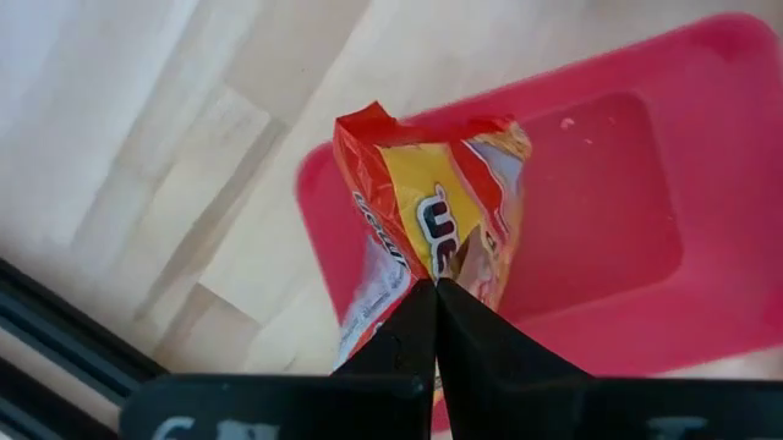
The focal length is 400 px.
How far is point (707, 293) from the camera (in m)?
0.213
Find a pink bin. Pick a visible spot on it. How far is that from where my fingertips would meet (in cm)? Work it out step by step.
Where the fingertips would meet: pixel (431, 293), depth ≈ 11.0 cm
Pink bin: pixel (645, 289), depth ≈ 21.5 cm
Forward = object depth − fingertip depth = 21.5 − 11.0 = 10.5 cm
Right of the fingertips ≈ 12.7 cm
Down from the fingertips ≈ 1.6 cm
Distance = √(forward² + right² + down²) = √(10.5² + 12.7² + 1.6²) = 16.6 cm
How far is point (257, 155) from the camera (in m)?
0.221
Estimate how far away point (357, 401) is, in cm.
3.5
